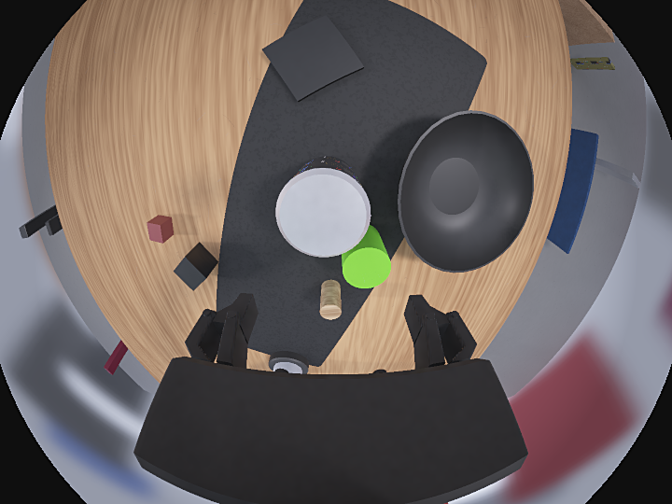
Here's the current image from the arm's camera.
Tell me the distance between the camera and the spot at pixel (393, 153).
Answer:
Around 23.9 centimeters.
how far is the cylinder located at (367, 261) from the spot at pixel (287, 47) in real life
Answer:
Around 26.3 centimeters.
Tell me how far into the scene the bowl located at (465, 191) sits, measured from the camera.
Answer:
Around 25.6 centimeters.
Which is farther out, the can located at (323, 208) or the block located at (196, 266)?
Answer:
The block.
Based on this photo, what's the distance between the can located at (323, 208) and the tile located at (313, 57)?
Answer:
Around 18.2 centimeters.
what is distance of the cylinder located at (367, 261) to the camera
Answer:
Around 23.5 centimeters.
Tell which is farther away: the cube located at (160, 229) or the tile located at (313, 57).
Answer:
The cube.
